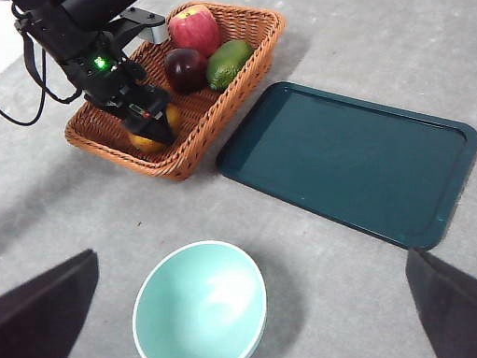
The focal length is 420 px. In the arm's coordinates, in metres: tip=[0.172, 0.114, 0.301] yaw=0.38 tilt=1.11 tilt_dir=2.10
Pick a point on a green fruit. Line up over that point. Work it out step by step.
Green fruit: pixel (228, 62)
Going straight down, the gripper lands: below the picture
Error right in the picture: about -0.090 m
Error up in the picture: about 0.394 m
Picture right, in the arm's axes = (cos(yaw), sin(yaw)) = (cos(0.38), sin(0.38)) = (0.929, 0.371)
Picture up, in the arm's axes = (-sin(yaw), cos(yaw)) = (-0.371, 0.929)
Move = error right * picture right + error up * picture up = -0.090 * (0.929, 0.371) + 0.394 * (-0.371, 0.929) = (-0.230, 0.333) m
Goal = tip + move = (0.172, 0.114) + (-0.230, 0.333) = (-0.058, 0.447) m
Length of the move = sqrt((-0.230)^2 + 0.333^2) = 0.405 m
Lined up to begin with (within 0.02 m)? 0.405 >= 0.02, so no
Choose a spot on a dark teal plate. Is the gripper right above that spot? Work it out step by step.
Dark teal plate: pixel (347, 163)
Going straight down, the gripper lands: below the picture
Error right in the picture: about 0.034 m
Error up in the picture: about 0.249 m
Picture right, in the arm's axes = (cos(yaw), sin(yaw)) = (cos(0.38), sin(0.38)) = (0.929, 0.371)
Picture up, in the arm's axes = (-sin(yaw), cos(yaw)) = (-0.371, 0.929)
Move = error right * picture right + error up * picture up = 0.034 * (0.929, 0.371) + 0.249 * (-0.371, 0.929) = (-0.061, 0.244) m
Goal = tip + move = (0.172, 0.114) + (-0.061, 0.244) = (0.111, 0.358) m
Length of the move = sqrt((-0.061)^2 + 0.244^2) = 0.252 m
Lined up (within 0.02 m)? 0.252 >= 0.02, so no
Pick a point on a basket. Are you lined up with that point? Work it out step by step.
Basket: pixel (227, 106)
Going straight down, the gripper lands: below the picture
Error right in the picture: about -0.092 m
Error up in the picture: about 0.324 m
Picture right, in the arm's axes = (cos(yaw), sin(yaw)) = (cos(0.38), sin(0.38)) = (0.929, 0.371)
Picture up, in the arm's axes = (-sin(yaw), cos(yaw)) = (-0.371, 0.929)
Move = error right * picture right + error up * picture up = -0.092 * (0.929, 0.371) + 0.324 * (-0.371, 0.929) = (-0.206, 0.267) m
Goal = tip + move = (0.172, 0.114) + (-0.206, 0.267) = (-0.034, 0.381) m
Length of the move = sqrt((-0.206)^2 + 0.267^2) = 0.337 m
Lined up (within 0.02 m)? 0.337 >= 0.02, so no
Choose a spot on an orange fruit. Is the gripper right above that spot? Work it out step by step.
Orange fruit: pixel (144, 139)
Going straight down, the gripper lands: below the picture
Error right in the picture: about -0.202 m
Error up in the picture: about 0.301 m
Picture right, in the arm's axes = (cos(yaw), sin(yaw)) = (cos(0.38), sin(0.38)) = (0.929, 0.371)
Picture up, in the arm's axes = (-sin(yaw), cos(yaw)) = (-0.371, 0.929)
Move = error right * picture right + error up * picture up = -0.202 * (0.929, 0.371) + 0.301 * (-0.371, 0.929) = (-0.299, 0.205) m
Goal = tip + move = (0.172, 0.114) + (-0.299, 0.205) = (-0.127, 0.319) m
Length of the move = sqrt((-0.299)^2 + 0.205^2) = 0.363 m
Lined up (within 0.02 m)? 0.363 >= 0.02, so no
